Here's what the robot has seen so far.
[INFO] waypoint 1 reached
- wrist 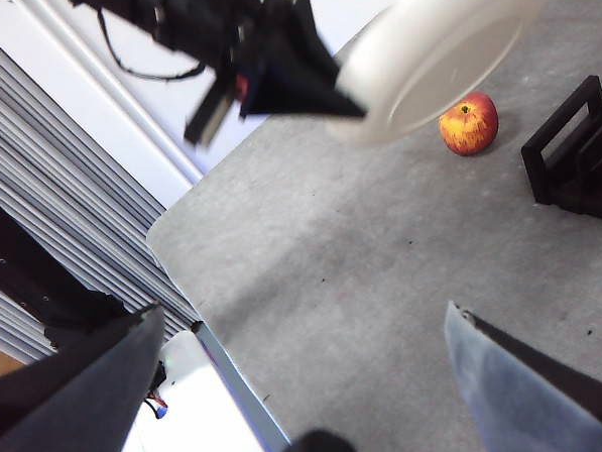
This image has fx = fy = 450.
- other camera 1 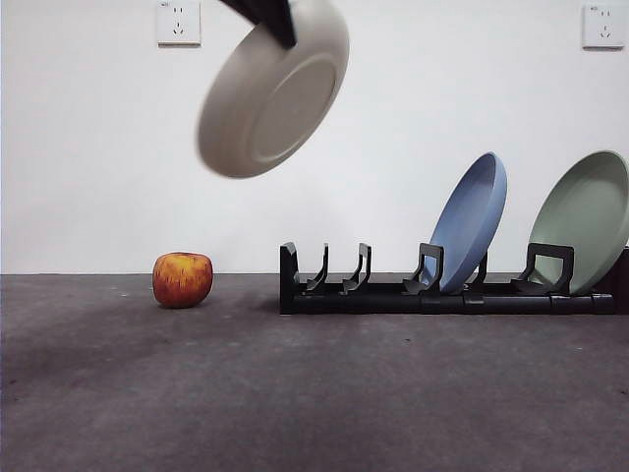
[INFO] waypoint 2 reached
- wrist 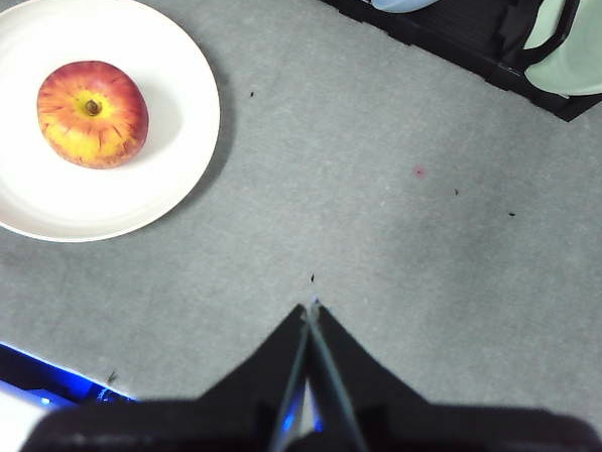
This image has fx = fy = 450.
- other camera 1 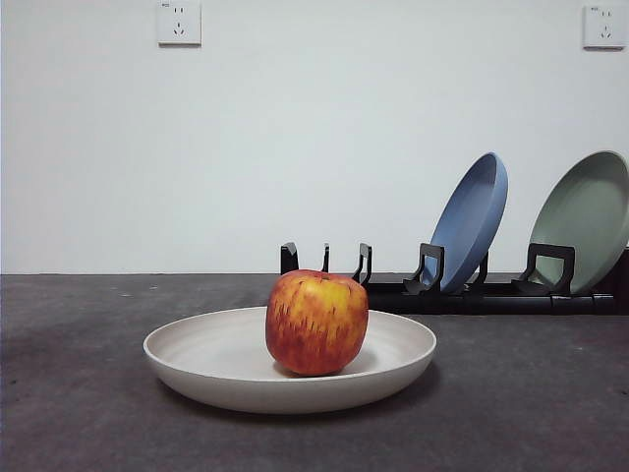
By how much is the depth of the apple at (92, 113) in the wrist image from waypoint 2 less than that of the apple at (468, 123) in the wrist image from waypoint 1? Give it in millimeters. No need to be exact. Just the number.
223
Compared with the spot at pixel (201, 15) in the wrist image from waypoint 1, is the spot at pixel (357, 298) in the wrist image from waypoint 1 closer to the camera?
No
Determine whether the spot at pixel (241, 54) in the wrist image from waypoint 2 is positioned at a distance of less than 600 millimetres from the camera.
Yes
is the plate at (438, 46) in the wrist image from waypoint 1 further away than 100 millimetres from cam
Yes
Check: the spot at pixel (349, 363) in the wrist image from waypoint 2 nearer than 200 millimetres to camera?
Yes
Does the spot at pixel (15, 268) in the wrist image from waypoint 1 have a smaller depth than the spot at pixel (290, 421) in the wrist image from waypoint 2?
No
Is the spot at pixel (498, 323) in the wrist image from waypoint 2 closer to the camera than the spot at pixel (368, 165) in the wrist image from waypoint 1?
Yes
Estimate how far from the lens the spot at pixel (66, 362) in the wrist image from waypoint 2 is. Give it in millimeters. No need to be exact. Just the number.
334
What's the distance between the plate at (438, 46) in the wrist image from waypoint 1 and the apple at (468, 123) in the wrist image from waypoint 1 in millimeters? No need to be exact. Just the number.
271
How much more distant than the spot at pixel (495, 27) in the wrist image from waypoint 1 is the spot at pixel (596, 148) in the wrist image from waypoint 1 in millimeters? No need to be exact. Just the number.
130
